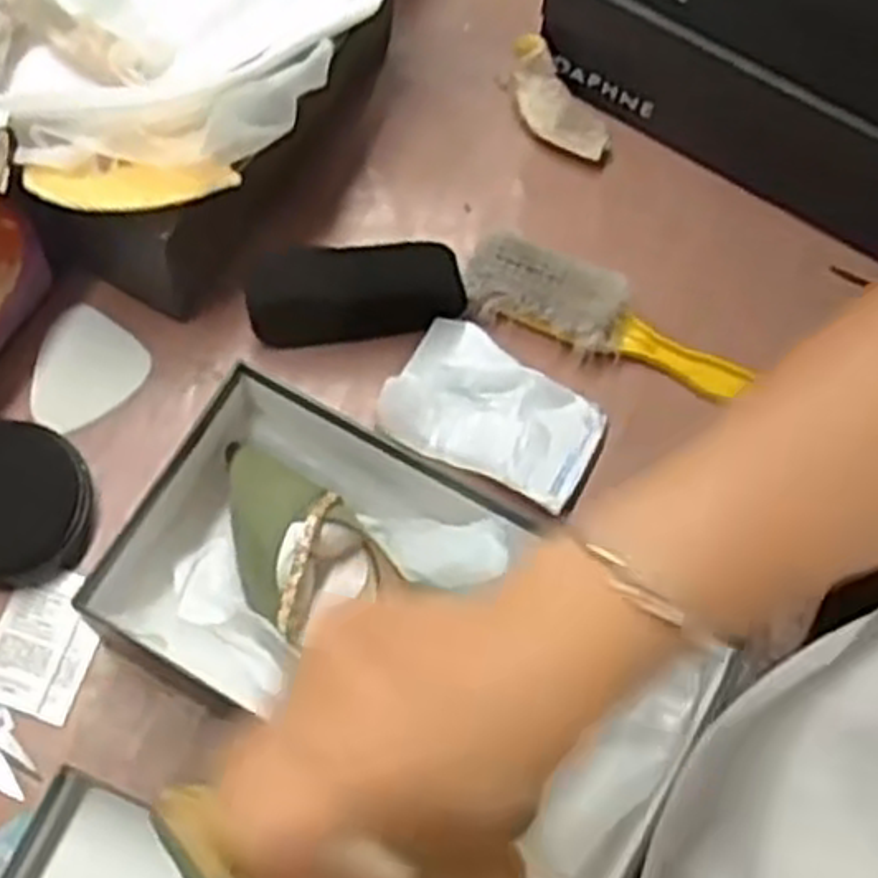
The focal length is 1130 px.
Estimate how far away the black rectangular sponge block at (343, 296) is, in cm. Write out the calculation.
Opposite edges: (245, 302), (464, 285)
Physical size ~ 13.2 cm
Size in pixels = sqrt((464 - 245)**2 + (302 - 285)**2) = 220 px
Depth = focal length * physical size / size in pixels = 1130 * 13.2 / 220 = 67.8 cm
